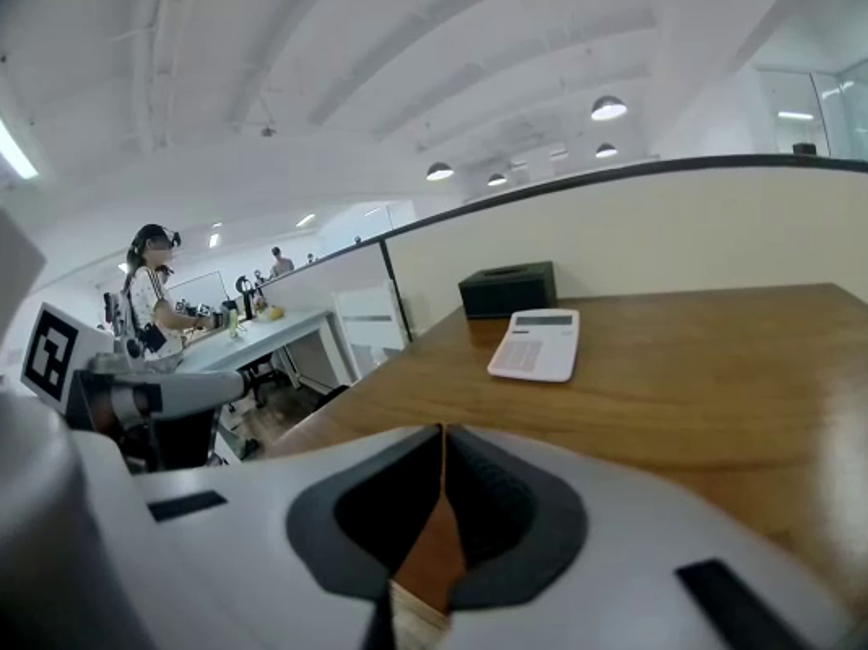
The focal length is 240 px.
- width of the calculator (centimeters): 12.1
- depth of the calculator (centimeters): 36.3
